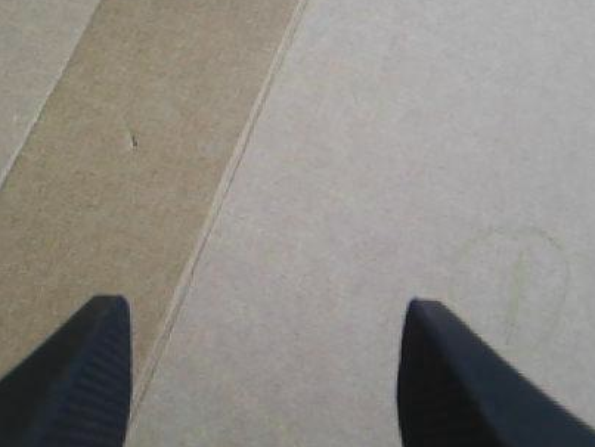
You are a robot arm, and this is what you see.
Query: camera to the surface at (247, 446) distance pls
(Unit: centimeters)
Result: 28.1 centimeters
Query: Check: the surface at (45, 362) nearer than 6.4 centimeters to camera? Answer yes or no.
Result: no
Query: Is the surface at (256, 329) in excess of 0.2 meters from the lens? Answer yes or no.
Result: yes
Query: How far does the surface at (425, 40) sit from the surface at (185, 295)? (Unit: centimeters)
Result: 15.9 centimeters
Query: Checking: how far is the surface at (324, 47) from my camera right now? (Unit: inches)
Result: 13.1 inches
